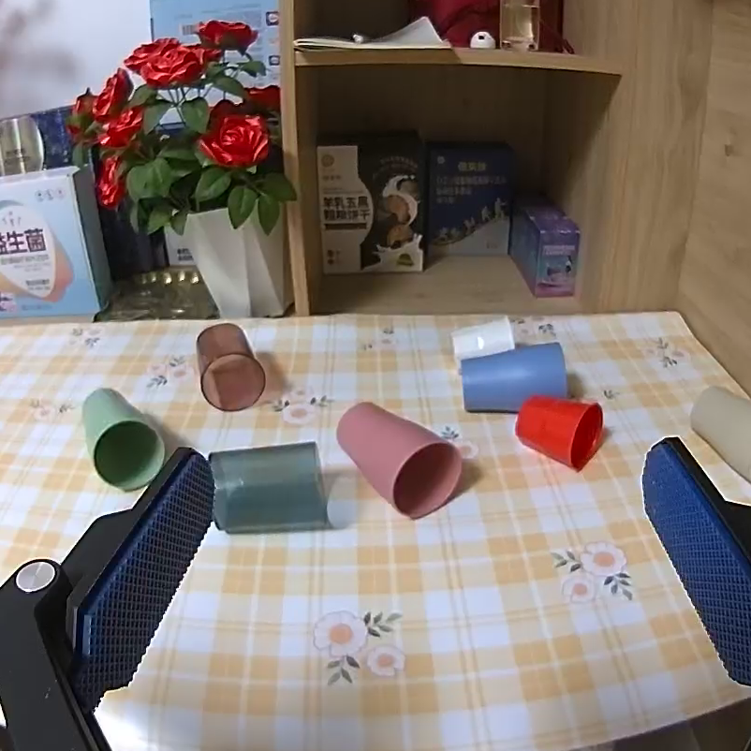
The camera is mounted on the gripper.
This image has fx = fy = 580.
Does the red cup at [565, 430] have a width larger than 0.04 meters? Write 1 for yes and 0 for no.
1

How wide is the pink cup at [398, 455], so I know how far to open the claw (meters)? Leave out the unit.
0.063

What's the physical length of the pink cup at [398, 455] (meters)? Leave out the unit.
0.118

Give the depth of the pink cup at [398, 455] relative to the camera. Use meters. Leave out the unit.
0.443

